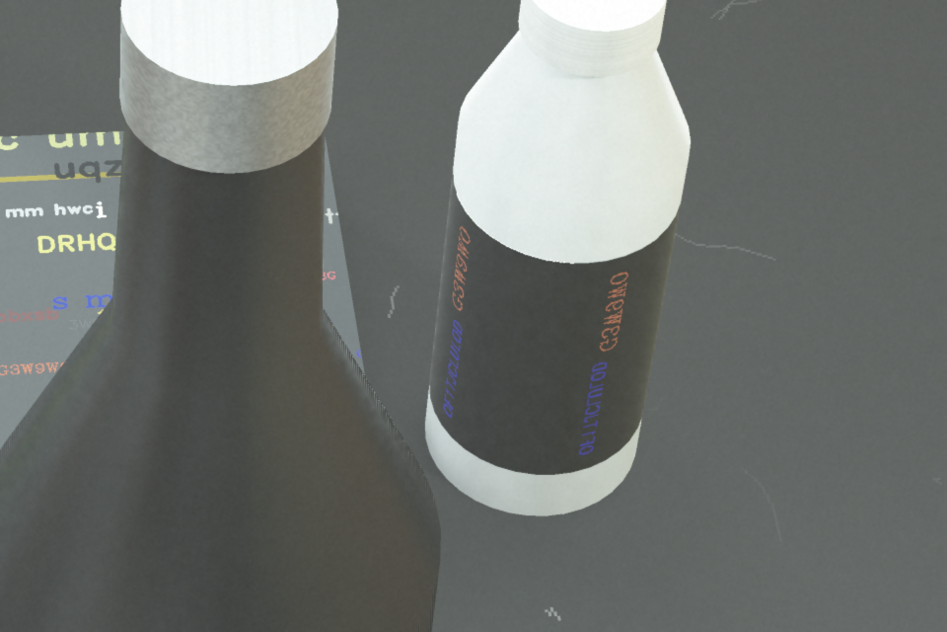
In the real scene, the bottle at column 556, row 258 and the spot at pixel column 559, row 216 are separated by 0.013m, point to point.
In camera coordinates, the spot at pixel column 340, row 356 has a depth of 0.544m.
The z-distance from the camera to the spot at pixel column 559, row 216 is 0.749m.
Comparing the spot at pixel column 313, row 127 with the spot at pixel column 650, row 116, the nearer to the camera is the spot at pixel column 313, row 127.
